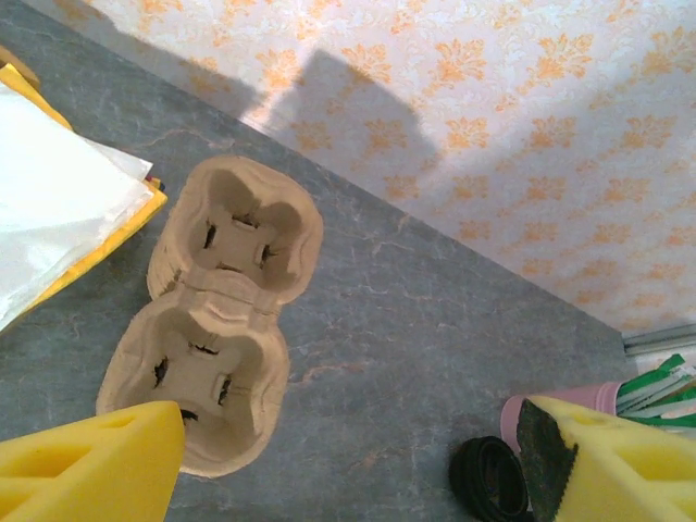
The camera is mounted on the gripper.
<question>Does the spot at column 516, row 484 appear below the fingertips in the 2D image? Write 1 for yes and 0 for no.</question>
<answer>1.</answer>
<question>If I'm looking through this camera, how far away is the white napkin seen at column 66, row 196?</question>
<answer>About 34.0 cm.</answer>
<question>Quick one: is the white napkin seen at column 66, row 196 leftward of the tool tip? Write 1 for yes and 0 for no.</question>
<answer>1</answer>
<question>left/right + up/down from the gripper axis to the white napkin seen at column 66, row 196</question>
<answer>22.7 cm left, 2.9 cm down.</answer>
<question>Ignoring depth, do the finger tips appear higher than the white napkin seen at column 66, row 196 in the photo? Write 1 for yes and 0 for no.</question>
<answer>0.</answer>
